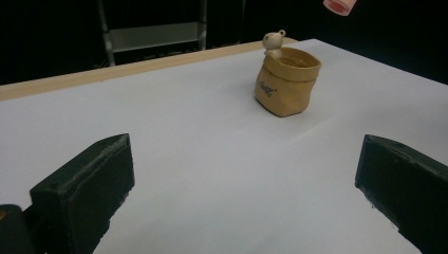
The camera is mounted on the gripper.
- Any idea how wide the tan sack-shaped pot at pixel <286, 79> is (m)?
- 0.077 meters
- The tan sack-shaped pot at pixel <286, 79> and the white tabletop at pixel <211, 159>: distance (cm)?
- 14.1 centimeters
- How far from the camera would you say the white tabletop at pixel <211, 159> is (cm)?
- 25.7 centimeters
